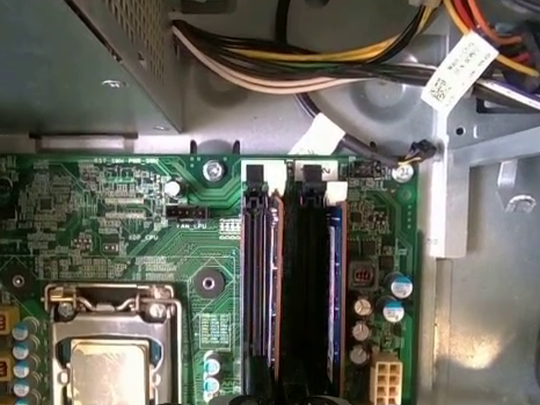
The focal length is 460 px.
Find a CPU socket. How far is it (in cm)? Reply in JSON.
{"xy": [115, 349], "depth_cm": 17.6}
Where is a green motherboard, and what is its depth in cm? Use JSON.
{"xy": [53, 296], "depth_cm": 17.7}
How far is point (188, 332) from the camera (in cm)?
18.0
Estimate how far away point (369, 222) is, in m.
0.177
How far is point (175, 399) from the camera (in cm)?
17.8
